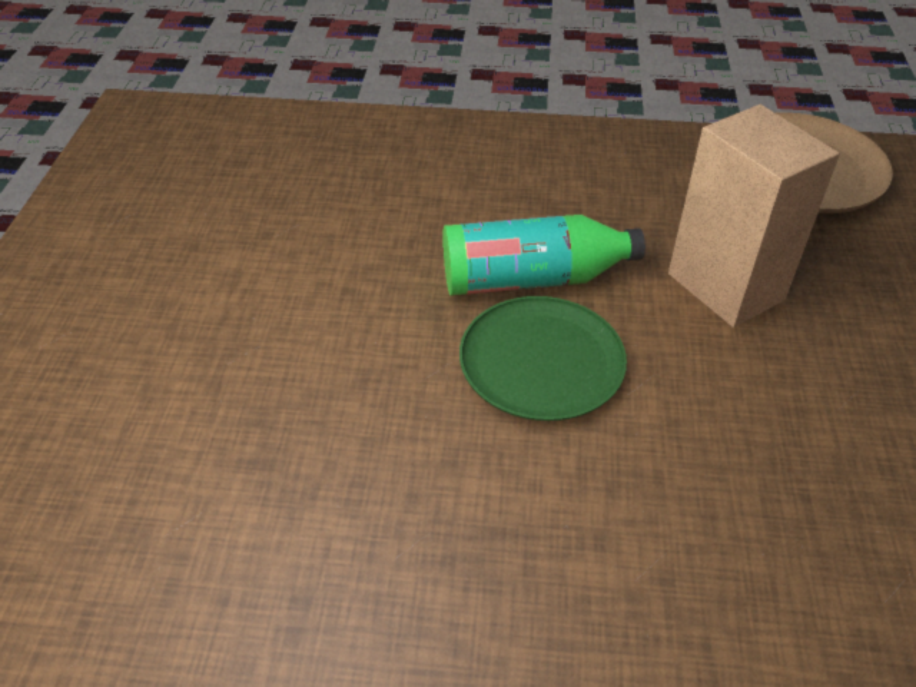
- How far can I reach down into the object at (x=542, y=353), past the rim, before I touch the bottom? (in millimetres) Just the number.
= 9
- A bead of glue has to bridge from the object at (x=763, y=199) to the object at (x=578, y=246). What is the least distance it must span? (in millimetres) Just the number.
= 30
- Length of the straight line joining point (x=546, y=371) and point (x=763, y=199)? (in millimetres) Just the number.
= 228
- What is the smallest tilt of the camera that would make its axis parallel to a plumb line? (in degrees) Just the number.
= 43
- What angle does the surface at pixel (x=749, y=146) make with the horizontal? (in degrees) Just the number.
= 1
